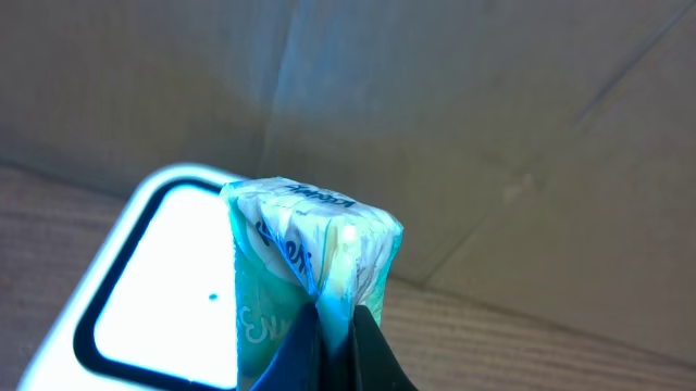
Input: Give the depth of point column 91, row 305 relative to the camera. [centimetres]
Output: Its depth is about 13.2 cm.
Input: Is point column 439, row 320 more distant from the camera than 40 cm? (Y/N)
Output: N.
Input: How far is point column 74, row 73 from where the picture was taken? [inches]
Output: Around 7.4 in.
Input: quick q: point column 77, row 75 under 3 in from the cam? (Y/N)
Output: N.
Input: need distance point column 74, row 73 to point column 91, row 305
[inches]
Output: Roughly 5.2 in in a straight line.
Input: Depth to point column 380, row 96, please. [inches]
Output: 6.8 in.
